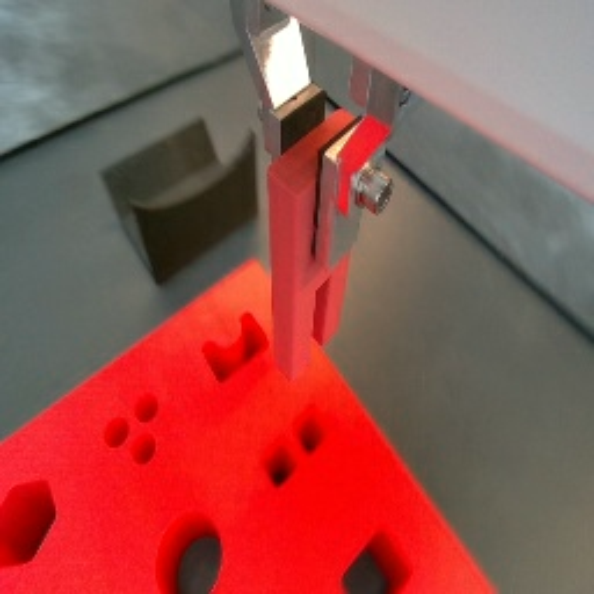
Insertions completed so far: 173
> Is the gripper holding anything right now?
Yes, it is holding a red two-pronged piece.
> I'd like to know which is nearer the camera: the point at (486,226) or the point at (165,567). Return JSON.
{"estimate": "point at (165,567)"}
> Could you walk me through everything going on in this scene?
A metal gripper holds a red two-pronged piece above a bright red board with cutouts of several shapes, including round, paired and angular holes. Behind the board, a dark block with a curved scoop in one side rests on a grey surface. A pale, blurry edge fills the upper right corner.
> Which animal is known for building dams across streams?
Beavers are known for building dams across streams.
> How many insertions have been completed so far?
173 insertions
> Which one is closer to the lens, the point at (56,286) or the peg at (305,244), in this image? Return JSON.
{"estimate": "peg at (305,244)"}
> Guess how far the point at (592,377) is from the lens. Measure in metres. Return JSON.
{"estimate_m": 0.311}
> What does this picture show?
It shows a robot gripper holding a red pronged piece over a red board full of shaped holes, with a dark curved block nearby.
